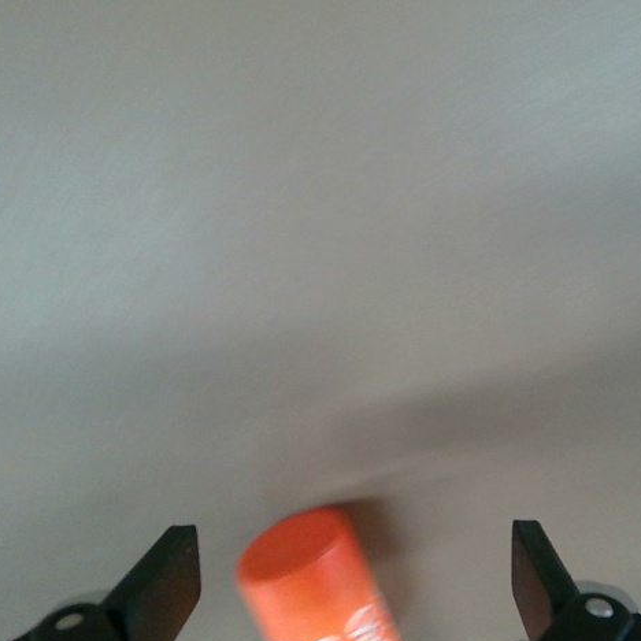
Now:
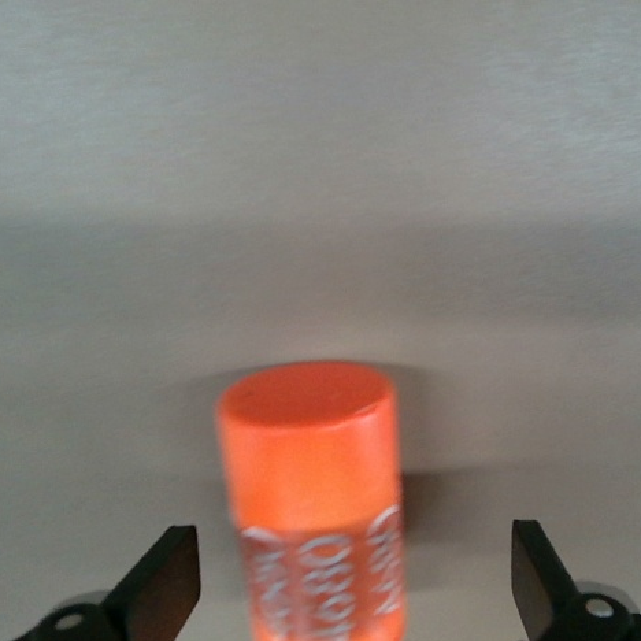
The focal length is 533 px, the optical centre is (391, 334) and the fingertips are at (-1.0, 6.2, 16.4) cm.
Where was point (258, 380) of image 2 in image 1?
[259, 543]
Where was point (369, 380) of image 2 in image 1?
[326, 525]
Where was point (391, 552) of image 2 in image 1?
[373, 636]
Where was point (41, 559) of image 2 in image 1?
out of view
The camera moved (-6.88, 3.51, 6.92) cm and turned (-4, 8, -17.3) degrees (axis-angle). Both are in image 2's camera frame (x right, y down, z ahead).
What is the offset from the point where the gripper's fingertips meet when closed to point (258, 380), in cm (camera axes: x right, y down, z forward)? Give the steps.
Same point in image 1: (259, 543)
Lens distortion: small
With the camera's turn undone = (259, 543) rotated by (4, -8, 17.3) degrees = (128, 450)
Parallax in x = 128 - 258 = -130 px
Pixels from centre = 128 - 391 = -263 px
Depth = (focal length × move right - pixels from centre × move ahead) / parallax = (533 × (-6.88) - (-263) × 6.92) / (-130) = (-3667.04 - (-1819.96)) / (-130) = -1847.08 / (-130) = 14.2 cm
Right of the camera = (x - centre x) × depth / focal length = (258 - 391) × 14.2 / 533 = -3.5 cm
Down from the camera = (y - centre y) × depth / focal length = (380 - 334) × 14.2 / 533 = 1.2 cm
From the fingertips = (right, down, depth) - fingertips = (-3.5, 1.2, 14.2) - (-1.0, 6.2, 16.4) = (-2.5, -5.0, -2.2) cm
Would the fingertips close on that exact spot? no
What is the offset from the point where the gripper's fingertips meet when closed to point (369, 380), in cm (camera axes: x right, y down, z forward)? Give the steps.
Same point in image 1: (326, 525)
Lens distortion: small
With the camera's turn undone = (326, 525) rotated by (4, -8, 17.3) degrees = (202, 451)
Parallax in x = 202 - 369 = -167 px
Pixels from centre = 202 - 391 = -189 px
Depth = (focal length × move right - pixels from centre × move ahead) / parallax = (533 × (-6.88) - (-189) × 6.92) / (-167) = (-3667.04 - (-1307.88)) / (-167) = -2359.16 / (-167) = 14.1 cm
Right of the camera = (x - centre x) × depth / focal length = (369 - 391) × 14.1 / 533 = -0.6 cm
Down from the camera = (y - centre y) × depth / focal length = (380 - 334) × 14.1 / 533 = 1.2 cm
From the fingertips = (right, down, depth) - fingertips = (-0.6, 1.2, 14.1) - (-1.0, 6.2, 16.4) = (0.4, -5.0, -2.3) cm
Would the fingertips close on that exact spot? no
